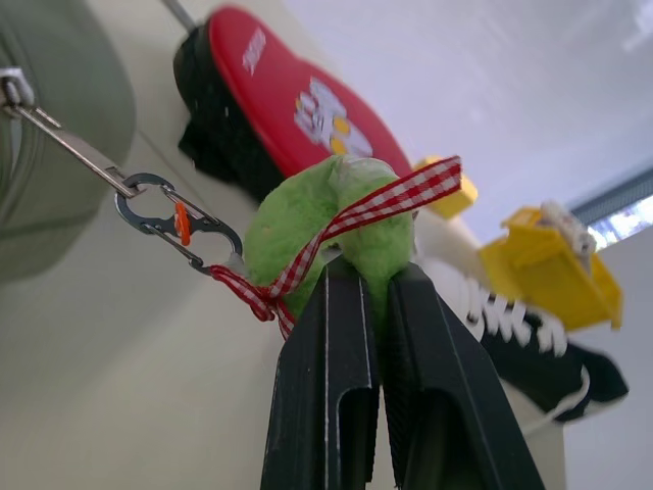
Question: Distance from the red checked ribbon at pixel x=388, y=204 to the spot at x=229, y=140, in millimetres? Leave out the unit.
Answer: 218

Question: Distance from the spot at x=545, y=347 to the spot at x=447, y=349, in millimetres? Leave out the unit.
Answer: 359

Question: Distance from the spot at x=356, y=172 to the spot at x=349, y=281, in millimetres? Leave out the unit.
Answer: 28

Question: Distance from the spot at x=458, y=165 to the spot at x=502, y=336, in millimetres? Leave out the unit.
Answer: 333

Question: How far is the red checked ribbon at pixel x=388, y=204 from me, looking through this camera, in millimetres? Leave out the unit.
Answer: 77

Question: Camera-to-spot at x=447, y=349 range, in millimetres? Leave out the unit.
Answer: 63

